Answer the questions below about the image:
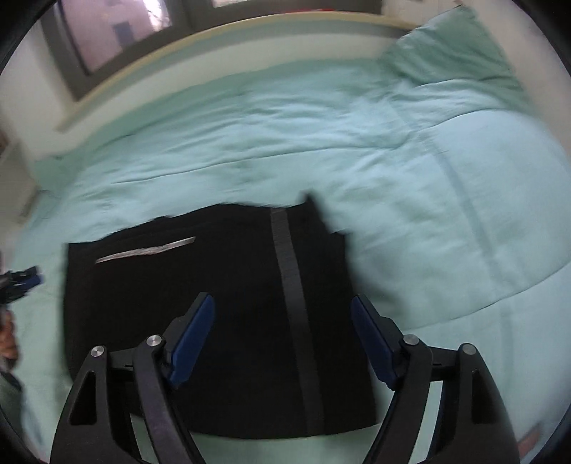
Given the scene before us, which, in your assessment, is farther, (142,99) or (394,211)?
(142,99)

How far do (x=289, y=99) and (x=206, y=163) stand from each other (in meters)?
0.28

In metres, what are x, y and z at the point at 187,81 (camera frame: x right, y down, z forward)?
(-0.348, -0.561, 0.584)

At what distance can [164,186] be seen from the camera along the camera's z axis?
1.424ft

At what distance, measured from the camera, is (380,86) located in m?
0.48

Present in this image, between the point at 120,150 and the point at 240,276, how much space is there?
2.178ft

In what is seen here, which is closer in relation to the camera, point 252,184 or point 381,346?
point 381,346

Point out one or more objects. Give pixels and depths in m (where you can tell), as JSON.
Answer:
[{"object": "duvet", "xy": [428, 178], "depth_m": 0.322}, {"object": "green pillow", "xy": [453, 50]}]

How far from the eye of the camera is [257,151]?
442 mm

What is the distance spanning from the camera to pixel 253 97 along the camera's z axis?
20.56 inches

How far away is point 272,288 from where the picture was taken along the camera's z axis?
0.24 metres

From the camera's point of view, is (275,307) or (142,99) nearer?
(275,307)

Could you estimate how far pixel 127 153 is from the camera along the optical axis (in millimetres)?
519

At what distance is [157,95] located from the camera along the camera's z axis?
0.60 m

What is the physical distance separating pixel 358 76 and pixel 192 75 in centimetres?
55.7

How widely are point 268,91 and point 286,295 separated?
55.7 centimetres

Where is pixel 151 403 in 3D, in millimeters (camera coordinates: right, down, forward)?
(-40, 49, 42)

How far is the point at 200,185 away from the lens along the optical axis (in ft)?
1.37
